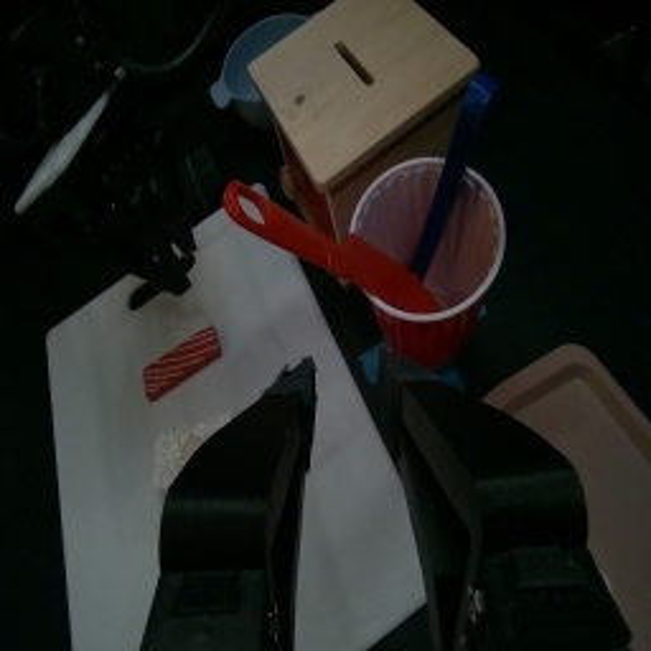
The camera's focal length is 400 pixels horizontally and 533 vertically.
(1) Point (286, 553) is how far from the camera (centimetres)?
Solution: Its depth is about 10 centimetres.
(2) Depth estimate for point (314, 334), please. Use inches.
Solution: Point (314, 334) sits about 14 inches away.
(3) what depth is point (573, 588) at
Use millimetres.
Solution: Point (573, 588) sits about 66 millimetres away.
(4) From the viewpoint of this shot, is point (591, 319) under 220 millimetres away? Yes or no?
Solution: no
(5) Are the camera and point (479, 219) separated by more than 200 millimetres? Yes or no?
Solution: yes
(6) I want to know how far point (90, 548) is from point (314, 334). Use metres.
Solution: Estimated: 0.23 metres.
